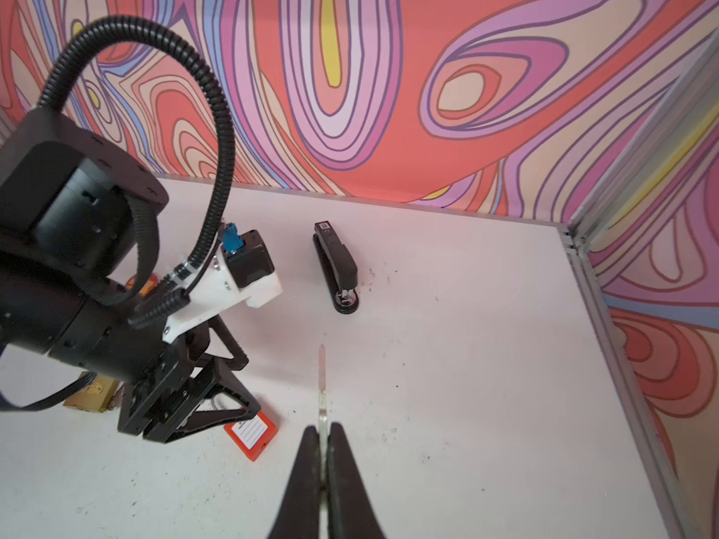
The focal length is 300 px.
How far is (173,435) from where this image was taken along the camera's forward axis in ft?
0.670

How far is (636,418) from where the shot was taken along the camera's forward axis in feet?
1.310

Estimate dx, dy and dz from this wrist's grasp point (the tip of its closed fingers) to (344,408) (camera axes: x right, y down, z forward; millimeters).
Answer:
(-7, 104, 266)

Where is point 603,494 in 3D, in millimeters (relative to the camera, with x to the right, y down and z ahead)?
(241, 211, 340)

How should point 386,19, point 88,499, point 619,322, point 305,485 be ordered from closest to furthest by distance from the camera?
point 305,485, point 88,499, point 386,19, point 619,322

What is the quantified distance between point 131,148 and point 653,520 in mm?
949

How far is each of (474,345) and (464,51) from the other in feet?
1.232

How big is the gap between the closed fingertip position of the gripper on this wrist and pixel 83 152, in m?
0.168

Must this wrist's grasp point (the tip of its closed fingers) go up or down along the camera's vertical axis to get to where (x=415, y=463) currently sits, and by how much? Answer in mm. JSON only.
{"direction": "down", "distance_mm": 145}

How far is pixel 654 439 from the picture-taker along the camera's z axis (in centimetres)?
40.3

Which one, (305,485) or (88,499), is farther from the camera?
(88,499)

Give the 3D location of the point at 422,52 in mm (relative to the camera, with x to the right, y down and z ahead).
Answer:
(84, -288, 441)

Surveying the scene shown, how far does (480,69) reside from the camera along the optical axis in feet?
1.477

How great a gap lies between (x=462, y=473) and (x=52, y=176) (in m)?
0.409

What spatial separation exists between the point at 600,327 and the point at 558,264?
3.94 inches

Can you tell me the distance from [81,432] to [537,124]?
72.5cm

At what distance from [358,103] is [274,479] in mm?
508

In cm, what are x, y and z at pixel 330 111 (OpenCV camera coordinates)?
(-5.4, -25.3, 51.1)

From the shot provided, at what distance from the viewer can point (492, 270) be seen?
1.658ft

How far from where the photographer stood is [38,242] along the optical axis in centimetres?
13.7

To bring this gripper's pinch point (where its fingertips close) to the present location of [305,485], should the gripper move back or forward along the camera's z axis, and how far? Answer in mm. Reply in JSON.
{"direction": "back", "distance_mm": 25}

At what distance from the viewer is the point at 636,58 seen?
428mm

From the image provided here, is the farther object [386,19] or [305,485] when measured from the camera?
[386,19]

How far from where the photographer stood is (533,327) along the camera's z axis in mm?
450

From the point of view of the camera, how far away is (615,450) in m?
0.366

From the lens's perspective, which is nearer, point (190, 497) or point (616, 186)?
point (190, 497)

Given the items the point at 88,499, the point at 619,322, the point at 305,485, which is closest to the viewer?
the point at 305,485
